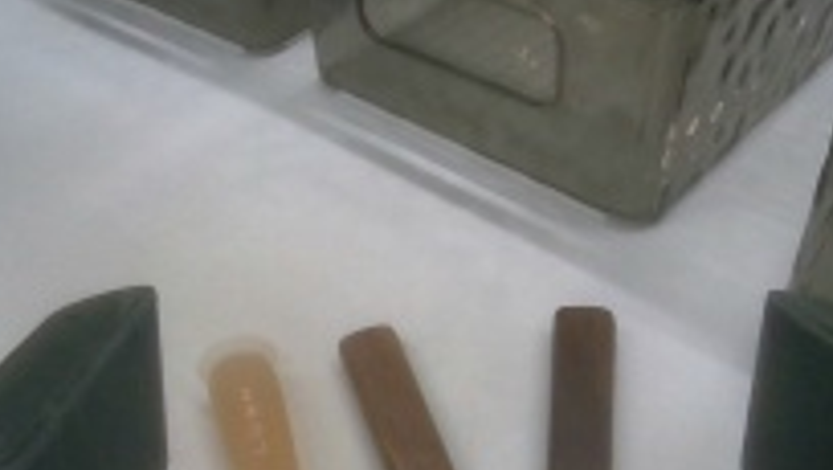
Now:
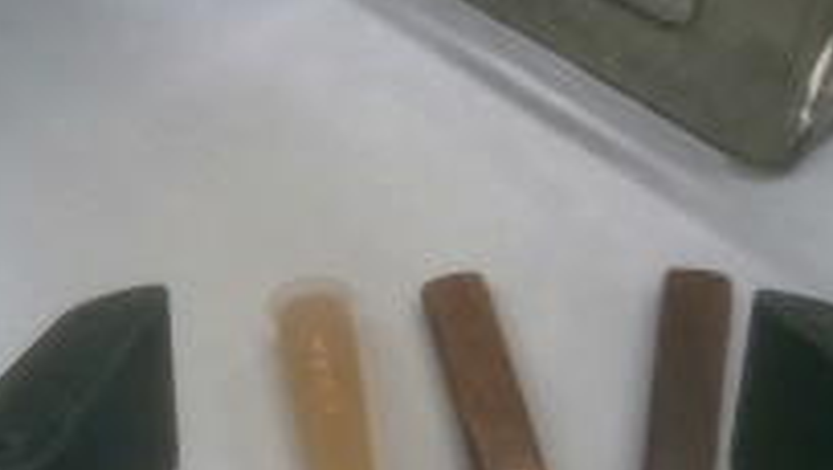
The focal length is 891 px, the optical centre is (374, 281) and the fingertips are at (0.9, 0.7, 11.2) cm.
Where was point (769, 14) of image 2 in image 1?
[620, 87]
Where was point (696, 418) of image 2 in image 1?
[589, 432]
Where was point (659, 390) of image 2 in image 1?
[556, 410]
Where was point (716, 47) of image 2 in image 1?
[583, 120]
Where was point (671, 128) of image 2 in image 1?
[553, 194]
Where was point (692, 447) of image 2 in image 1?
[589, 455]
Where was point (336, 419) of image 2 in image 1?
[267, 459]
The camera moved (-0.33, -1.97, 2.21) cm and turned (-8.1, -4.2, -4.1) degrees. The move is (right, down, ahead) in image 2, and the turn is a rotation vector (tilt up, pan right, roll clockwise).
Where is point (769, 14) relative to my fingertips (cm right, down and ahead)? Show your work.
Match in image 1: (620, 87)
Lens distortion: small
Corrected for the turn = (620, 87) rotated by (8.1, 4.2, 4.1) degrees = (723, -35)
Parallax in y = -35 − 14 = -49 px
Pixels from centre = -35 − 281 = -316 px
Depth = (focal length × move down − pixels from centre × move ahead) ÷ parallax = (891 × (-1.97) − (-316) × 2.21) ÷ (-49) = (-1755.27 − (-698.36)) ÷ (-49) = -1056.91 ÷ (-49) = 21.6 cm
Right of the camera = (x − centre x) × depth ÷ focal length = (769 − 374) × 21.6 ÷ 891 = 9.6 cm
Down from the camera = (y − centre y) × depth ÷ focal length = (14 − 281) × 21.6 ÷ 891 = -6.5 cm
Offset = (right, down, depth) − fingertips = (9.6, -6.5, 21.6) − (0.9, 0.7, 11.2) = (8.7, -7.2, 10.4) cm
Between the fingers? no
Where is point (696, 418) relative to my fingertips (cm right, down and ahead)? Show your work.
Match in image 1: (589, 432)
Lens distortion: small
Corrected for the turn = (589, 432) rotated by (8.1, 4.2, 4.1) degrees = (649, 324)
Parallax in y = 324 − 418 = -94 px
Pixels from centre = 324 − 281 = 43 px
Depth = (focal length × move down − pixels from centre × move ahead) ÷ parallax = (891 × (-1.97) − 43 × 2.21) ÷ (-94) = (-1755.27 − 95.03) ÷ (-94) = -1850.3 ÷ (-94) = 19.7 cm
Right of the camera = (x − centre x) × depth ÷ focal length = (696 − 374) × 19.7 ÷ 891 = 7.1 cm
Down from the camera = (y − centre y) × depth ÷ focal length = (418 − 281) × 19.7 ÷ 891 = 3.0 cm
Offset = (right, down, depth) − fingertips = (7.1, 3.0, 19.7) − (0.9, 0.7, 11.2) = (6.2, 2.3, 8.5) cm
Between the fingers? no
